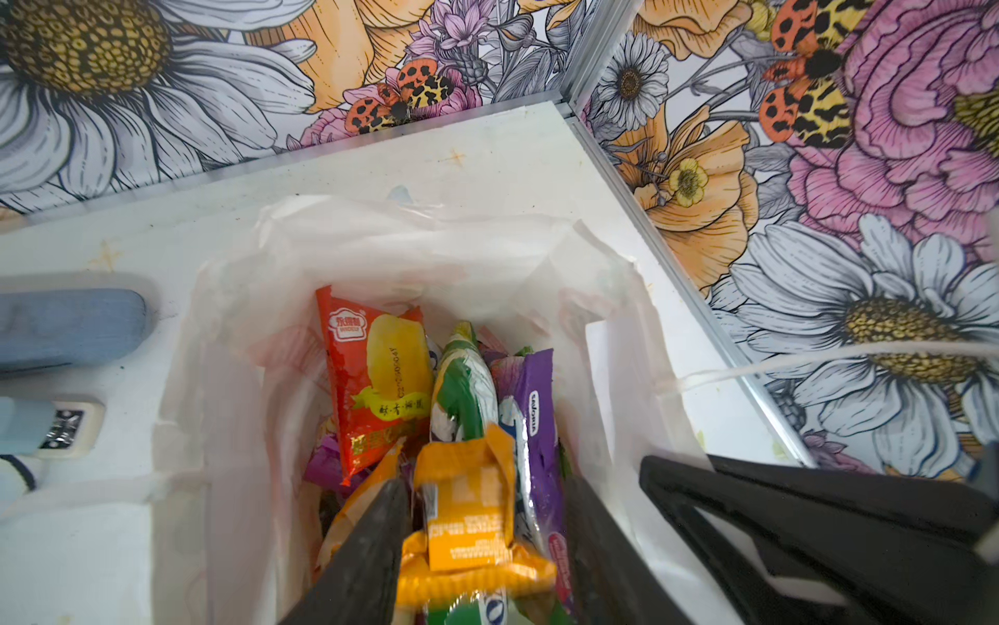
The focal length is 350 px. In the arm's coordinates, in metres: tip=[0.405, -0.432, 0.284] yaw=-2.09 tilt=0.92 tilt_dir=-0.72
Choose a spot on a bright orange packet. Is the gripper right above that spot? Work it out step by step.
Bright orange packet: pixel (464, 519)
Going straight down, the gripper lands at: (455, 495)
Error right in the image ≈ 0.004 m
Error up in the image ≈ -0.008 m
Image right, in the arm's axes = (cos(yaw), sin(yaw)) = (cos(-2.09), sin(-2.09)) = (-0.496, -0.868)
Image up, in the arm's axes = (-sin(yaw), cos(yaw)) = (0.868, -0.496)
Move = error right * image right + error up * image up = 0.004 * (-0.496, -0.868) + (-0.008) * (0.868, -0.496) = (-0.009, 0.000) m
New position = tip + move = (0.405, -0.432) + (-0.009, 0.000) = (0.396, -0.432) m
Length of the move = sqrt((-0.009)^2 + 0.000^2) = 0.009 m
Lined up (within 0.02 m)? 0.009 < 0.02, so yes
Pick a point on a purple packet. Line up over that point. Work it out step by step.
Purple packet: pixel (534, 412)
Going straight down, the gripper lands at: (455, 495)
Error right in the image ≈ 0.051 m
Error up in the image ≈ 0.035 m
Image right, in the arm's axes = (cos(yaw), sin(yaw)) = (cos(-2.09), sin(-2.09)) = (-0.496, -0.868)
Image up, in the arm's axes = (-sin(yaw), cos(yaw)) = (0.868, -0.496)
Move = error right * image right + error up * image up = 0.051 * (-0.496, -0.868) + 0.035 * (0.868, -0.496) = (0.005, -0.062) m
New position = tip + move = (0.405, -0.432) + (0.005, -0.062) = (0.410, -0.494) m
Length of the move = sqrt(0.005^2 + (-0.062)^2) = 0.062 m
Lined up before the move (within 0.02 m)? 0.062 >= 0.02, so no
